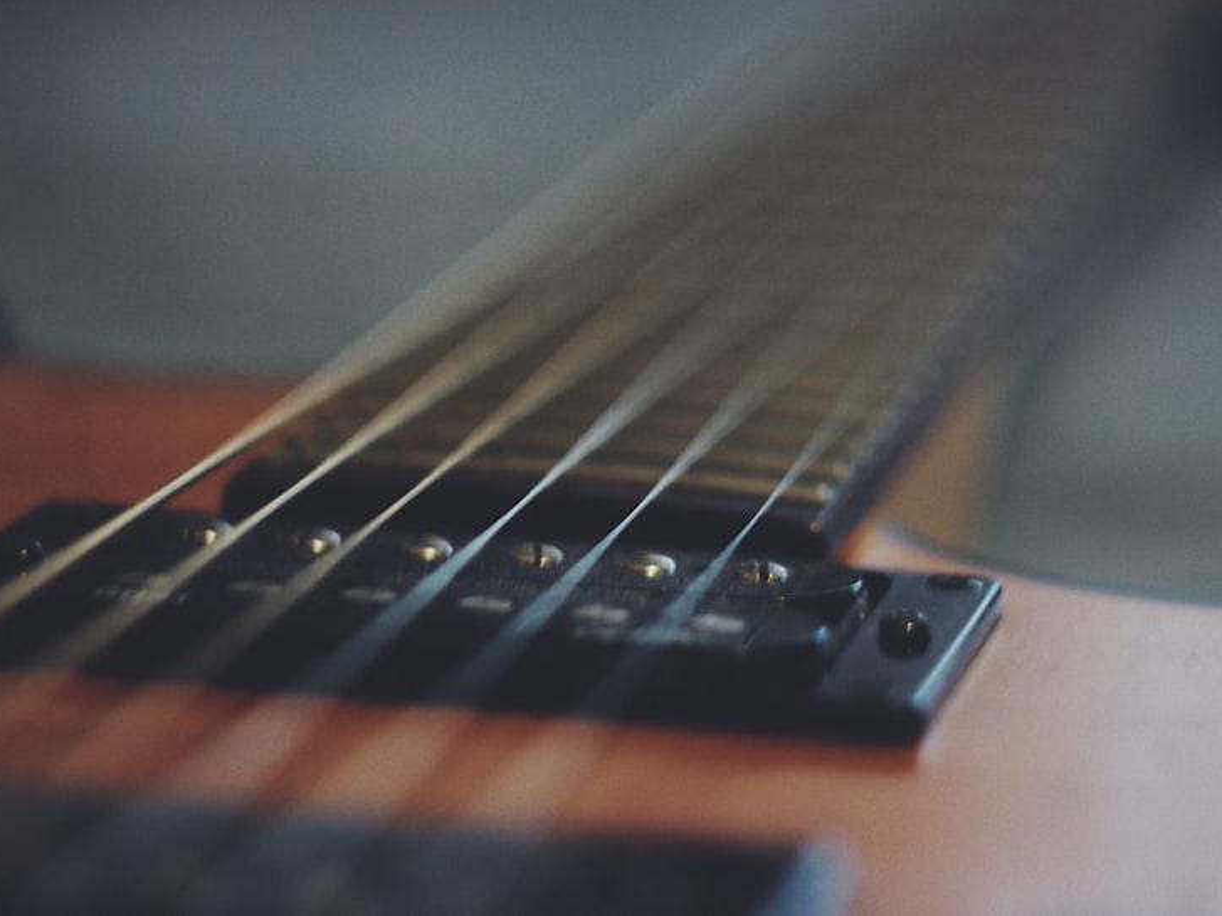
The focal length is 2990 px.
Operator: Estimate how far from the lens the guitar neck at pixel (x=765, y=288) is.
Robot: 43.7 cm
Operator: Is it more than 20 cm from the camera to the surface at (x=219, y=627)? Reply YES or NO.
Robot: YES
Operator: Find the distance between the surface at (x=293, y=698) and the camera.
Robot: 31.1 cm
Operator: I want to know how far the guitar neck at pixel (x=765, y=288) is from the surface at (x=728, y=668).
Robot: 13.8 cm
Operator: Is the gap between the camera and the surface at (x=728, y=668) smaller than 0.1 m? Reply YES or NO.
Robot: NO
